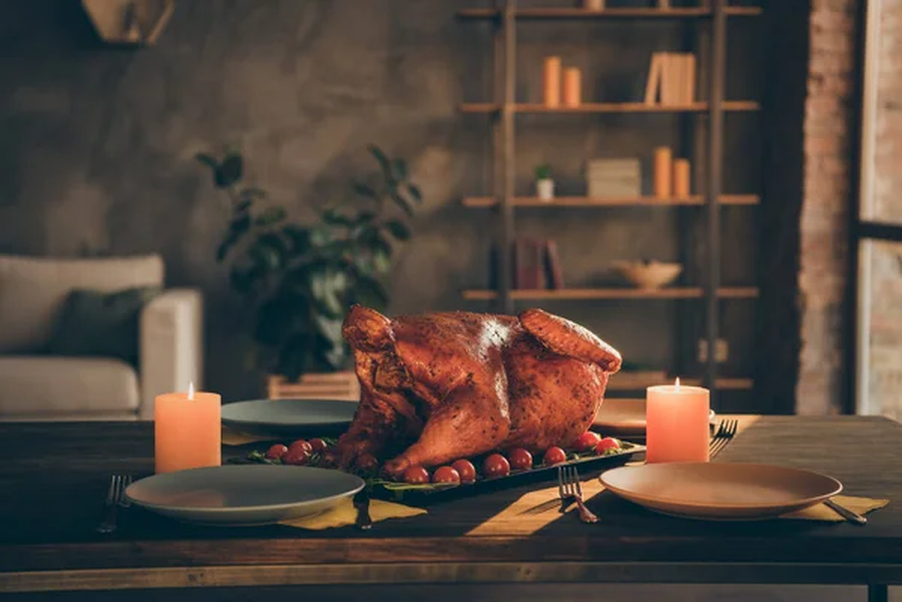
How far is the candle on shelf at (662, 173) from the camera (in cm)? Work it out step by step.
Edge pixels: (663, 146), (662, 199)
Physical size ≈ 21.0 cm
Apparent size = √((663 − 662)² + (199 − 146)²) = 53 px
Focal length ≈ 1230 px
Depth = focal length × physical size ÷ apparent size = 1230 × 21.0 ÷ 53 = 487.4 cm
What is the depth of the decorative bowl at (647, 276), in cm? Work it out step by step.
Edge pixels: (612, 266), (682, 266)
Physical size ≈ 27.6 cm
Apparent size = 682 − 612 = 70 px
Depth = focal length × physical size ÷ apparent size = 1230 × 27.6 ÷ 70 = 485.0 cm
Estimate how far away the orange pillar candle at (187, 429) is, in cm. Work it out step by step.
Edge pixels: (191, 384), (190, 468)
Physical size ≈ 10.9 cm
Apparent size = √((191 − 190)² + (468 − 384)²) = 84 px
Depth = focal length × physical size ÷ apparent size = 1230 × 10.9 ÷ 84 = 159.6 cm
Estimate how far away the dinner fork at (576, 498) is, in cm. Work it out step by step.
Edge pixels: (561, 466), (586, 523)
Physical size ≈ 7.7 cm
Apparent size = √((586 − 561)² + (523 − 466)²) = 62 px
Depth = focal length × physical size ÷ apparent size = 1230 × 7.7 ÷ 62 = 152.8 cm
